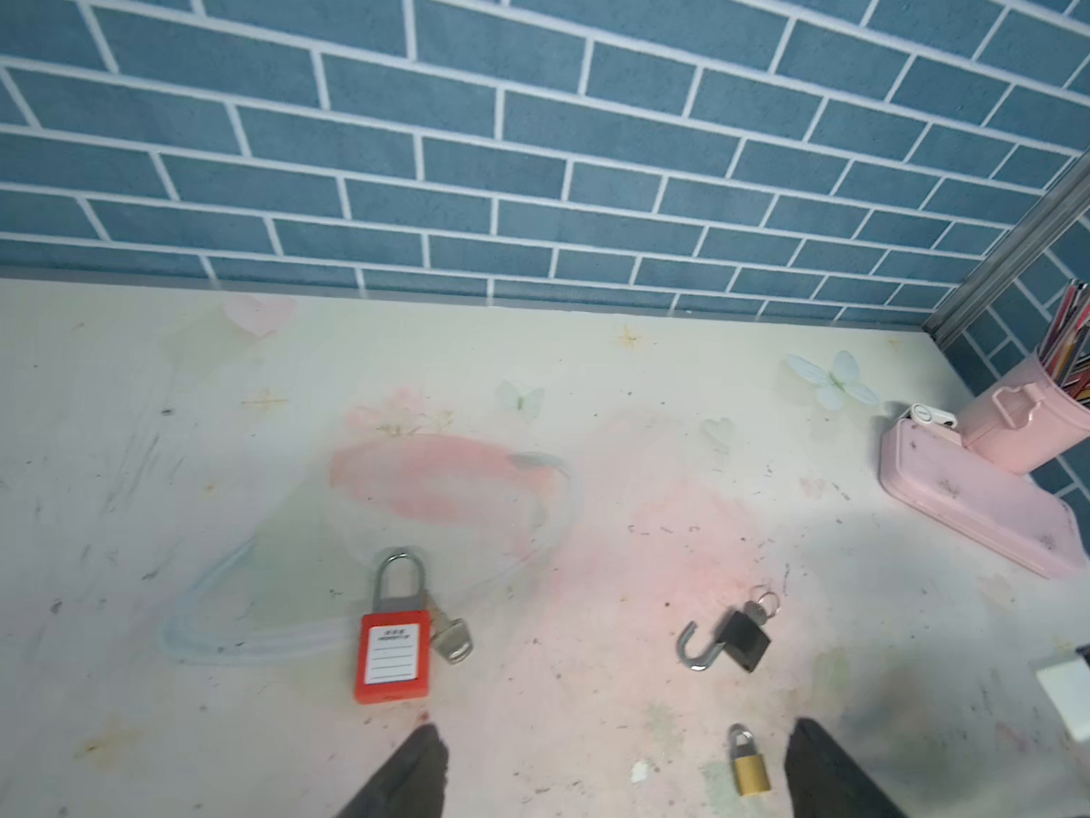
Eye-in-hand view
Suppose someone pokes the brass padlock seen at x=751, y=775 so it slides left in the picture; does it go toward the centre or away from the centre of the frame?
Answer:
toward the centre
Putting the red padlock seen at x=390, y=668 into the spot the brass padlock seen at x=751, y=775 currently occupies means moving it which way in the image, right or left?
Answer:
right
